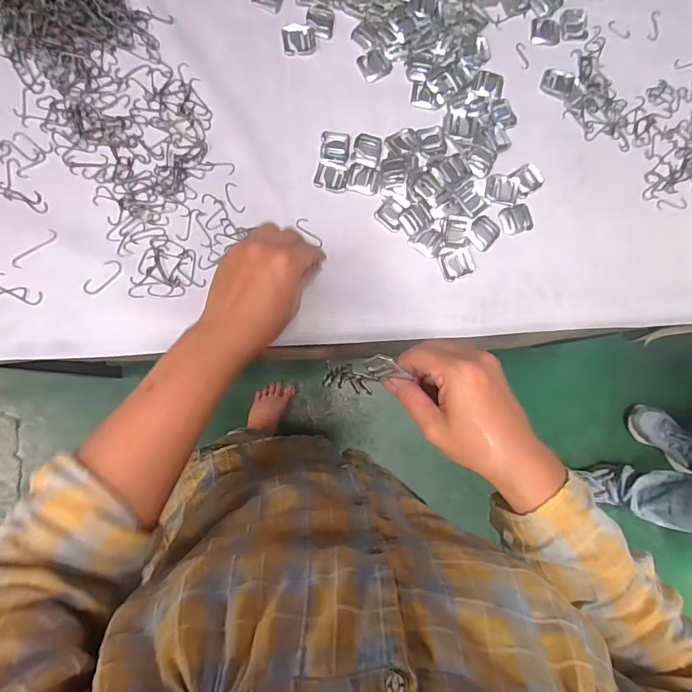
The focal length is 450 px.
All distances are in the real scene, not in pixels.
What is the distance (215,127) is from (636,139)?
0.48m

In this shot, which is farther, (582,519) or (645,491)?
(645,491)

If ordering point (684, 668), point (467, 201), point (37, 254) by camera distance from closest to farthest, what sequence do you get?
point (684, 668) < point (37, 254) < point (467, 201)

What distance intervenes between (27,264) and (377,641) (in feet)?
1.45

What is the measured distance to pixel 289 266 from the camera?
0.33 m

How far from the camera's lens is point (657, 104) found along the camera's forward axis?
52.8 cm

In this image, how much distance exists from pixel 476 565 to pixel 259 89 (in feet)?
1.59

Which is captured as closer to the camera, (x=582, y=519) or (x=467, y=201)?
(x=582, y=519)

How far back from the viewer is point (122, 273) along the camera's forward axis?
438 mm

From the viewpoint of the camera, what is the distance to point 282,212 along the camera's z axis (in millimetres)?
467

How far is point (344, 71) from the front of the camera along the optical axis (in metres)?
0.49

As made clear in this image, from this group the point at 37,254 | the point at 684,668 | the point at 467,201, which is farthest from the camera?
the point at 467,201

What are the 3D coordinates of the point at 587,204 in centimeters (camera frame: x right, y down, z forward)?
(27.5, -16.1, 50.8)

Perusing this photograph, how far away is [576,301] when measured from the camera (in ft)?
1.61

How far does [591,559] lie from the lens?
286 mm

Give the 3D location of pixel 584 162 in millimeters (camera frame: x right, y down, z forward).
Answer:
(275, -212, 515)

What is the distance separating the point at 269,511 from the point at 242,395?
34.97 inches

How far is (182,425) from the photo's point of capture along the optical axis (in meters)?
0.32

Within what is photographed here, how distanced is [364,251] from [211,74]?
0.25 m

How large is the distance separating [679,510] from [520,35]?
41.65 inches

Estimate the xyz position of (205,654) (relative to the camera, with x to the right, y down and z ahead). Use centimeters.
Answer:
(-6.3, 13.9, 20.2)

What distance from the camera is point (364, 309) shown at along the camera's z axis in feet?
1.53

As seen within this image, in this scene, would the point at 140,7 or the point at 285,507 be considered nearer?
the point at 285,507
